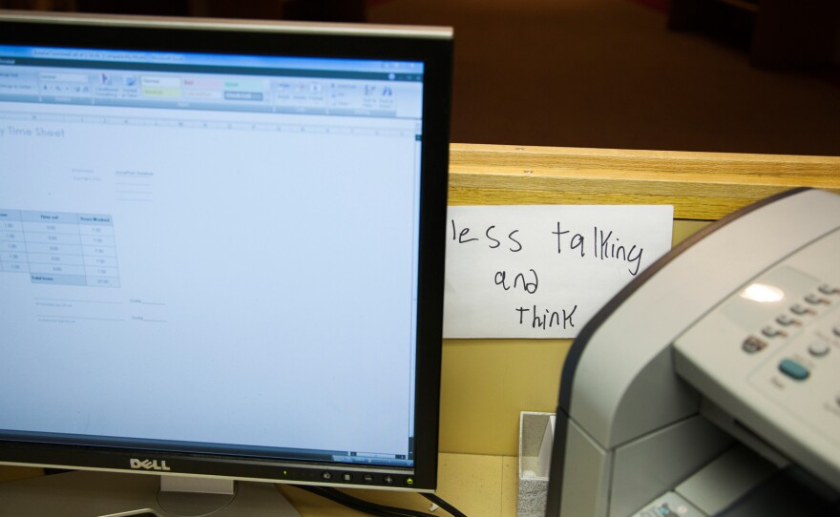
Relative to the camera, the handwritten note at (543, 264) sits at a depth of 102.7 cm.
